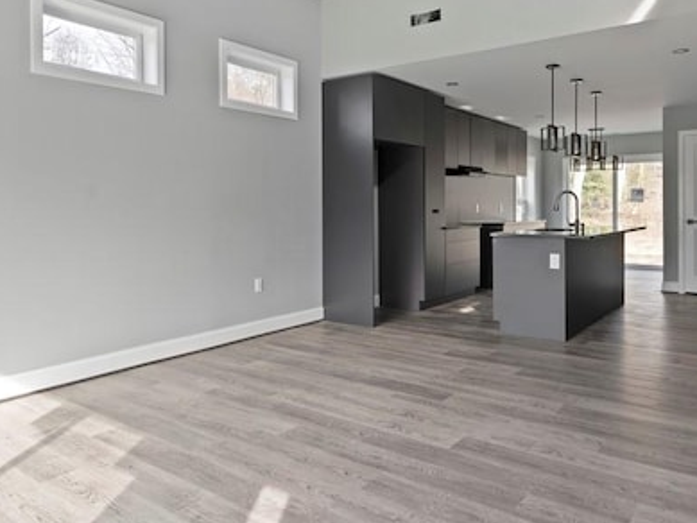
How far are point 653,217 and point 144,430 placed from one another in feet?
33.5

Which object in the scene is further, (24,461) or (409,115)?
(409,115)

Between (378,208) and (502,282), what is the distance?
6.60 ft

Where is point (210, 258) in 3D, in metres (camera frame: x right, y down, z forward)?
(-1.15, -0.04, 4.78)

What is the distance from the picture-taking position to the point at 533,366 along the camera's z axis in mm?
4061

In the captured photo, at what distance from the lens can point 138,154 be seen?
13.8ft

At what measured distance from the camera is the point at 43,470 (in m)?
2.64

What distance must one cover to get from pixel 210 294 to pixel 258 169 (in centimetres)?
121

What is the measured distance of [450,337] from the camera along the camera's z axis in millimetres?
5030

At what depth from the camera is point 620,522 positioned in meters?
2.04

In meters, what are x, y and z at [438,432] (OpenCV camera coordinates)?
(0.46, 0.86, 2.90)

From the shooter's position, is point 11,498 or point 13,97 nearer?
point 11,498

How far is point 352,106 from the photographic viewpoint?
220 inches

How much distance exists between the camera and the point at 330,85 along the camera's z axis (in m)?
5.76

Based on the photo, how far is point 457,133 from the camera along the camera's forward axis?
283 inches

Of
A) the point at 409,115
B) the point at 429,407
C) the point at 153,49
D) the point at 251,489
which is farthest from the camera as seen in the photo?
the point at 409,115

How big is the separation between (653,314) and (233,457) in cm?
497

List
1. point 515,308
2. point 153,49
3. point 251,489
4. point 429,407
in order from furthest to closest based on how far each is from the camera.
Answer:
point 515,308, point 153,49, point 429,407, point 251,489

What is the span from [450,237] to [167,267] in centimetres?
361

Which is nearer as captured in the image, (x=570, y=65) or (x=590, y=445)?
(x=590, y=445)

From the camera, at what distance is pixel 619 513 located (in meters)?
2.10

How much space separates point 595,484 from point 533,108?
237 inches

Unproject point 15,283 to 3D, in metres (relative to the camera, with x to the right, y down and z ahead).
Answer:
(-2.08, 0.13, 3.63)
